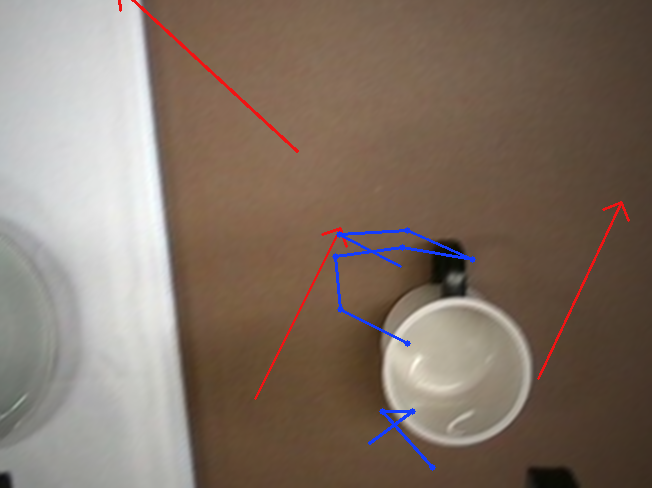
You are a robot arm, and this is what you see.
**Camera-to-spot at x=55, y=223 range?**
~0.632 meters

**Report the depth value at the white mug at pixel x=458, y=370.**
~0.634 meters

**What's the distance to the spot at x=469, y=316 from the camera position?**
~0.619 meters

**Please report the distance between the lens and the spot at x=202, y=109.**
~0.620 meters

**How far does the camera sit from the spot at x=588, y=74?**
~0.611 meters

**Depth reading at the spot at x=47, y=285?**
~0.639 meters

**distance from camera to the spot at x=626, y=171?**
~0.620 meters

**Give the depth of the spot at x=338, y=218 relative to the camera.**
~0.629 meters

